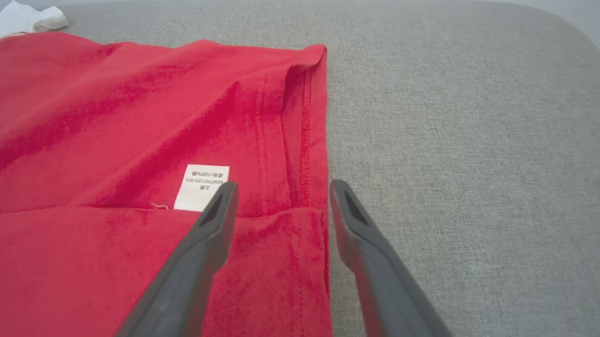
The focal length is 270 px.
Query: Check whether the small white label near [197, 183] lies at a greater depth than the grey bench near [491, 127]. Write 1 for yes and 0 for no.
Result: 0
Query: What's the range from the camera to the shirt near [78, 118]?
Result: Depth: 7.1 inches.
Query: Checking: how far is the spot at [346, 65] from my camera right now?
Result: About 8.7 inches from the camera.
